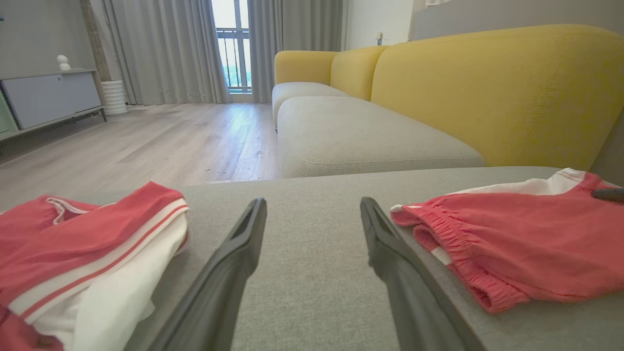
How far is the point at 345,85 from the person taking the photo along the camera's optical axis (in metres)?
2.055

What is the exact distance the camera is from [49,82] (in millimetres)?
1680

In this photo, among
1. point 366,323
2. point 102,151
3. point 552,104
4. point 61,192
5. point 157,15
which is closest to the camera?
point 366,323

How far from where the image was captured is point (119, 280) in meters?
0.164

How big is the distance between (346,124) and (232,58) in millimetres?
3256

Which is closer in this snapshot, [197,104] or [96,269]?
[96,269]

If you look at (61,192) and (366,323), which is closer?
(366,323)

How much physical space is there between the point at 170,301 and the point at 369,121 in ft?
2.684

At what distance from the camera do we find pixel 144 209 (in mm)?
206

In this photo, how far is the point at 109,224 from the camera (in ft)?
0.657

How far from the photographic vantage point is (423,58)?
1.025 m

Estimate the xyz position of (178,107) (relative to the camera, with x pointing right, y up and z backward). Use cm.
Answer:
(-175.2, 103.0, -309.7)

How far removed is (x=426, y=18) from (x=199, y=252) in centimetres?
186.6

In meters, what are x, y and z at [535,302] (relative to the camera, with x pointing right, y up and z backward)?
(0.184, -0.097, -0.187)

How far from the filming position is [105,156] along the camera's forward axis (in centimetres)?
151.2

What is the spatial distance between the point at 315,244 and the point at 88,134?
259.7cm

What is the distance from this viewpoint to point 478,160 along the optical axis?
2.219ft

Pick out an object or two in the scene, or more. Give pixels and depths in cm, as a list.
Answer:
- garment (512, 244): 19.4 cm
- yellow-backed sofa (487, 87): 70.0 cm
- low cabinet (48, 97): 167.8 cm
